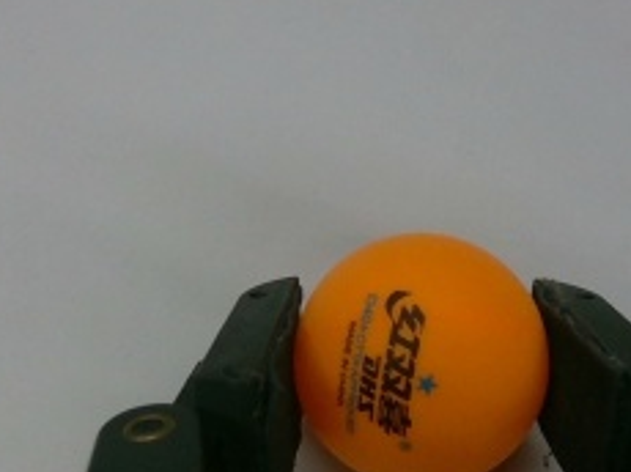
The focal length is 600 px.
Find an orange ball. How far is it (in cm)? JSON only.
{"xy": [421, 352], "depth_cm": 6.6}
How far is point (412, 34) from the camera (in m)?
0.160
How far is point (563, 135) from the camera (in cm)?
14.8
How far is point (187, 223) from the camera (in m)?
0.132
